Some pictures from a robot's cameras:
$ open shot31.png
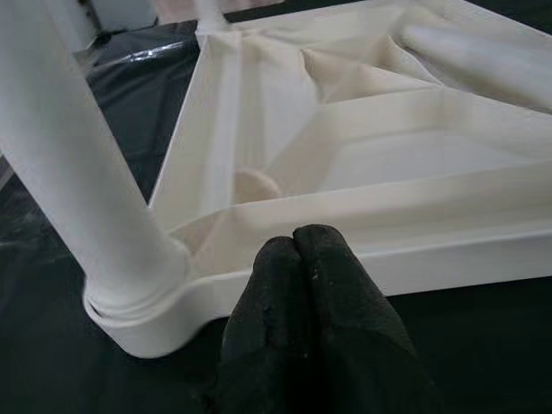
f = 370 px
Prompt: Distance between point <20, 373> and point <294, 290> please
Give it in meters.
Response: 0.207 metres

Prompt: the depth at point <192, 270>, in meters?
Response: 0.183 metres

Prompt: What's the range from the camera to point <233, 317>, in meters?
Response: 0.071 metres

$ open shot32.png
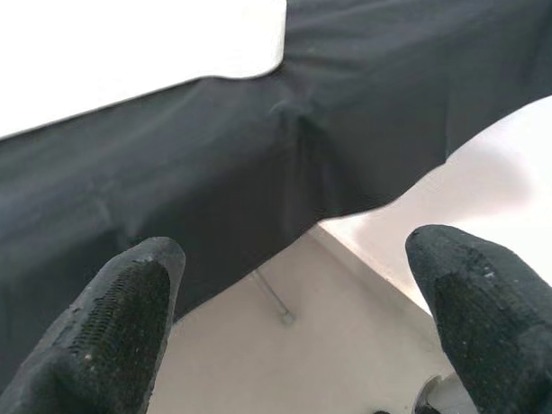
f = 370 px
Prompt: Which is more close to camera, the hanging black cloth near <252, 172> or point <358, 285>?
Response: the hanging black cloth near <252, 172>

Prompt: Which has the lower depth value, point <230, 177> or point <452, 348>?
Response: point <452, 348>

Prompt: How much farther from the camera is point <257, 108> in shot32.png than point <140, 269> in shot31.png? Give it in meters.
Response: 0.079 metres

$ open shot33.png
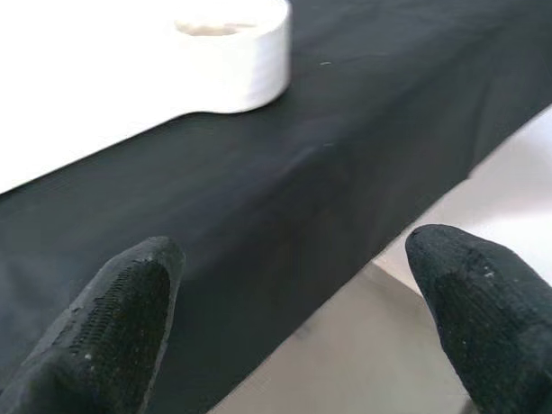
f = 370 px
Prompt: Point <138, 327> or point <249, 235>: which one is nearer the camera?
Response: point <138, 327>

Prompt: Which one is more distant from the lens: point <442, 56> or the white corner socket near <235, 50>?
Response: point <442, 56>

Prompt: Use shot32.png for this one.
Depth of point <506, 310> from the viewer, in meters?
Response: 0.065 metres

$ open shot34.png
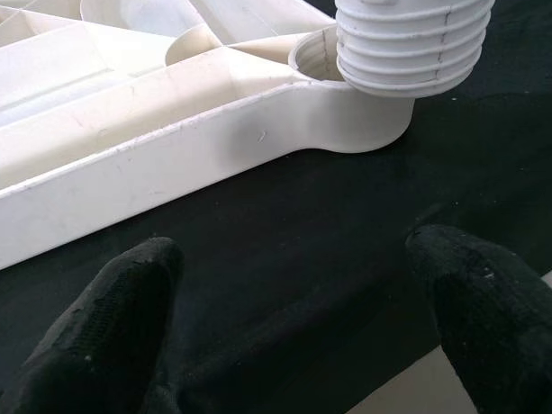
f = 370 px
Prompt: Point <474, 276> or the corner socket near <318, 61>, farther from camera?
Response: the corner socket near <318, 61>

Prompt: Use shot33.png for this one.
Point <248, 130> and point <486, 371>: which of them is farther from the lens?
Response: point <248, 130>

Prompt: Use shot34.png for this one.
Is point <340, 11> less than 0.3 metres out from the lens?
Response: yes

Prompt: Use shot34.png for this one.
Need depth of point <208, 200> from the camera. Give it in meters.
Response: 0.185 metres

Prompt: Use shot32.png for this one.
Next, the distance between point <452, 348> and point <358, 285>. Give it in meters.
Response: 0.893 metres

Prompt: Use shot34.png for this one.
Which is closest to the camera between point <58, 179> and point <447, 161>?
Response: point <58, 179>

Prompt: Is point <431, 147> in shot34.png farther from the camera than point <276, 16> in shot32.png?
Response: no

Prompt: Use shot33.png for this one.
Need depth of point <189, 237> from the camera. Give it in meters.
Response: 0.156 metres

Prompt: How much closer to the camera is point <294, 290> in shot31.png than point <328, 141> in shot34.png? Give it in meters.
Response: 0.112 metres

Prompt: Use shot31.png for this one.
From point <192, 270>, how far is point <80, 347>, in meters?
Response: 0.085 metres

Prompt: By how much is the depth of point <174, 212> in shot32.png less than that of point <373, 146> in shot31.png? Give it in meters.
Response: 0.065 metres

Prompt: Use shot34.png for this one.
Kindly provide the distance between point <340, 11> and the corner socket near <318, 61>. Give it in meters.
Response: 0.068 metres

